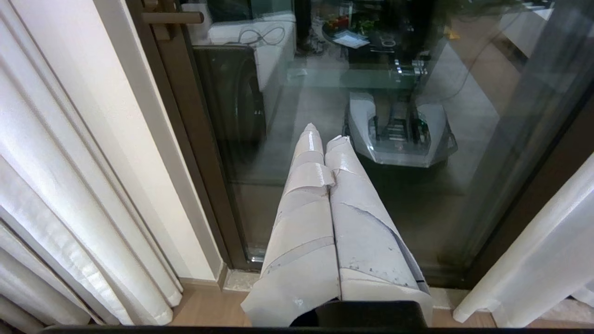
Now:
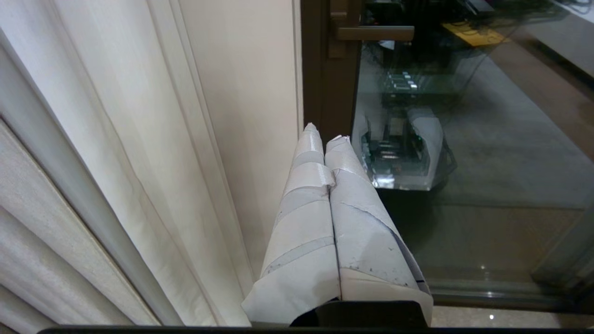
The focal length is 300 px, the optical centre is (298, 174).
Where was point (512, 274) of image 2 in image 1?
[420, 256]
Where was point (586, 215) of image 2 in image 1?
[466, 198]
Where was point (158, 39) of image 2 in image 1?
out of view
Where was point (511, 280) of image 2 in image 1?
[421, 263]
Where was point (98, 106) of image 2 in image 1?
out of view
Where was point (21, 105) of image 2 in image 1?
out of view
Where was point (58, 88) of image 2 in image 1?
out of view
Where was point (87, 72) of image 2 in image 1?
out of view
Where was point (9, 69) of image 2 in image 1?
out of view
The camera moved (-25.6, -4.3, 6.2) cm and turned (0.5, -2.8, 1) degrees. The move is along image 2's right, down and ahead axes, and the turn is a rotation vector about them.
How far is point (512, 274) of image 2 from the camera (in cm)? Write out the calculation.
Same point in image 1: (420, 256)
Lens distortion: small
Without the rotation = (420, 256) rotated by (-0.5, 2.8, -1) degrees = (439, 258)
Shift in x = 439 - 512 = -73 px
Pixels from centre = 439 - 298 = 141 px
Depth = (focal length × move right - pixels from centre × move ahead) / shift = (300 × (-25.6) - 141 × 6.2) / (-73) = (-7680 - 874.2) / (-73) = -8554.2 / (-73) = 117.2 cm
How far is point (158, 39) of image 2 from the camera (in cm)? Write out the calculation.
Same point in image 1: out of view, so can't triangulate
Estimated depth ≈ 38.5 cm
